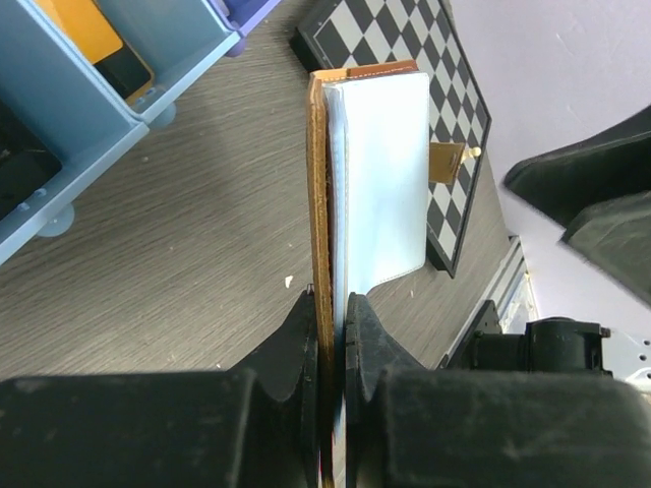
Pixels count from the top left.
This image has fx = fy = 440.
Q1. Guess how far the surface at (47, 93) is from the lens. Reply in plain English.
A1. The z-distance from the camera to the surface at (47, 93) is 6.9 inches.

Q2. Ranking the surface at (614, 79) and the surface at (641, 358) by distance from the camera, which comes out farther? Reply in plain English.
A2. Of the surface at (614, 79) and the surface at (641, 358), the one farther from the camera is the surface at (614, 79).

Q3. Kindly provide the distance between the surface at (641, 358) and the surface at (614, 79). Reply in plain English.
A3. The real-world distance between the surface at (641, 358) and the surface at (614, 79) is approximately 15.5 inches.

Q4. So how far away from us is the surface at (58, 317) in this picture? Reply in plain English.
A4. The estimated depth of the surface at (58, 317) from the camera is 8.3 inches.

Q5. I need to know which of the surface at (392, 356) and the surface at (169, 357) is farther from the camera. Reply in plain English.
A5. Given the surface at (392, 356) and the surface at (169, 357), the farther one from the lens is the surface at (169, 357).

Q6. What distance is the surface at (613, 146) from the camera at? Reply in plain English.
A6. The depth of the surface at (613, 146) is 7.0 inches.

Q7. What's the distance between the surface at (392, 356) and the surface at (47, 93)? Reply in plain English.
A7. The 3D distance between the surface at (392, 356) and the surface at (47, 93) comes to 6.8 inches.

